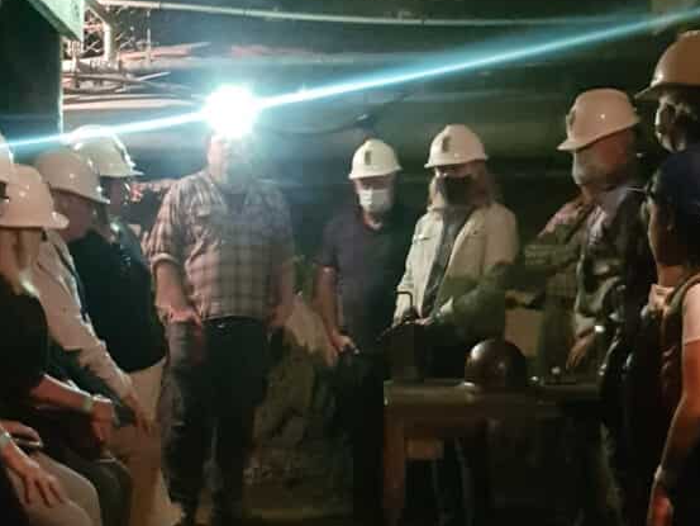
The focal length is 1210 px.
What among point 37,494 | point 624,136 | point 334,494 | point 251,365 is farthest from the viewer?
point 334,494

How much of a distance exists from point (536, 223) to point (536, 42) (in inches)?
53.2

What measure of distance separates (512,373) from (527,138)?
418 centimetres

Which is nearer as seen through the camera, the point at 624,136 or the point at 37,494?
the point at 37,494

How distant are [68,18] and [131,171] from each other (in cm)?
99

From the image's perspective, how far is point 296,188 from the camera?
9300 mm

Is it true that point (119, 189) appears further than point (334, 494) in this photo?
No

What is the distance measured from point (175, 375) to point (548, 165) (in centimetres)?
333

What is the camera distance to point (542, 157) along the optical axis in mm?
8807

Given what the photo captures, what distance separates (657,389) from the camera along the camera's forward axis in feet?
11.2

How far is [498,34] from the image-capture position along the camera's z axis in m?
8.76

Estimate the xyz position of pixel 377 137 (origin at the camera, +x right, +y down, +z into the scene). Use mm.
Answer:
(194, -887, 8645)

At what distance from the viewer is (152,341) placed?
18.8ft

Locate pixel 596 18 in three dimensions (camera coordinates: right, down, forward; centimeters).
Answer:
(169, -167, 849)

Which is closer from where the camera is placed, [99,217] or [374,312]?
[99,217]

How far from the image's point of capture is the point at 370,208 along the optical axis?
7425 mm

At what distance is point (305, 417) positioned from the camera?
9.17m

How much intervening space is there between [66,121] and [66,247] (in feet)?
13.0

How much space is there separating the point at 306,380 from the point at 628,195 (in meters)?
4.55

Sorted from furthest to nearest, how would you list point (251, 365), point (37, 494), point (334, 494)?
1. point (334, 494)
2. point (251, 365)
3. point (37, 494)

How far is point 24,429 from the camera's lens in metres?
3.98

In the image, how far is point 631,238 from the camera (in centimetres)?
457

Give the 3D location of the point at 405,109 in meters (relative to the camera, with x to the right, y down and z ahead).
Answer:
(0.39, -1.08, 8.61)
